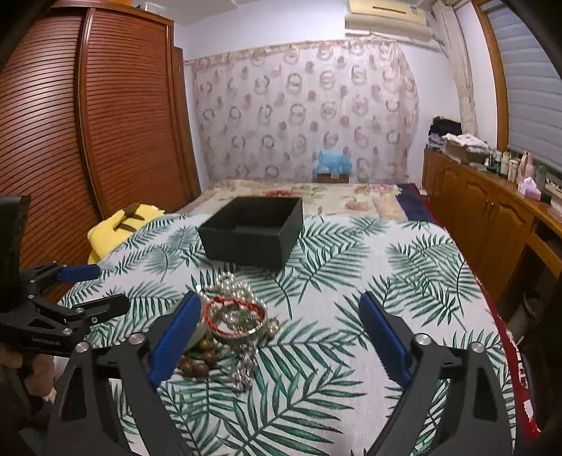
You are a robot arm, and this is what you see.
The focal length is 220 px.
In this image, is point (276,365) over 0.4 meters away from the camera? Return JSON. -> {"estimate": false}
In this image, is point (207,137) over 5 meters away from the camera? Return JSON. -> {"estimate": false}
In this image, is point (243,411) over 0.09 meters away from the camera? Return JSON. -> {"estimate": true}
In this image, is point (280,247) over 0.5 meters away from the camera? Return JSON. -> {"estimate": false}
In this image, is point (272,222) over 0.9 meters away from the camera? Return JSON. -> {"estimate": false}
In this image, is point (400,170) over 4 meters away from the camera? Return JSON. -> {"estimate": false}
